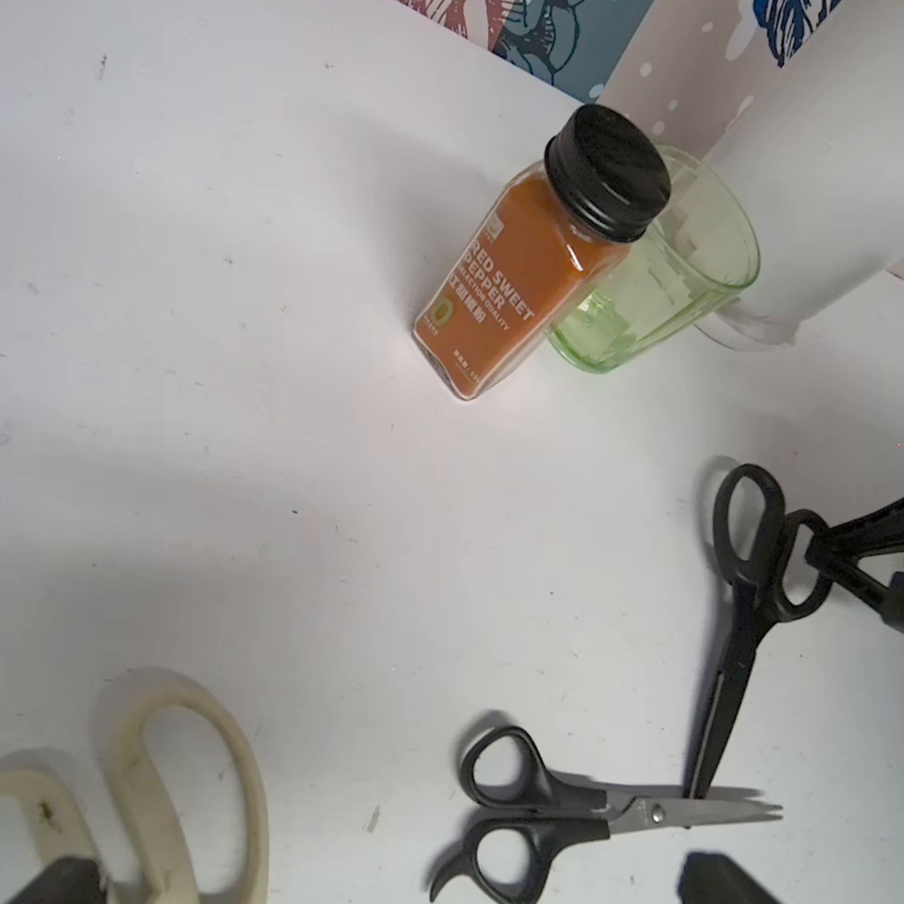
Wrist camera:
The width of the spice bottle is 4 cm.
The spice bottle @ (x=564, y=225) and the small black-handled scissors @ (x=558, y=813) sit about 20 cm from each other.
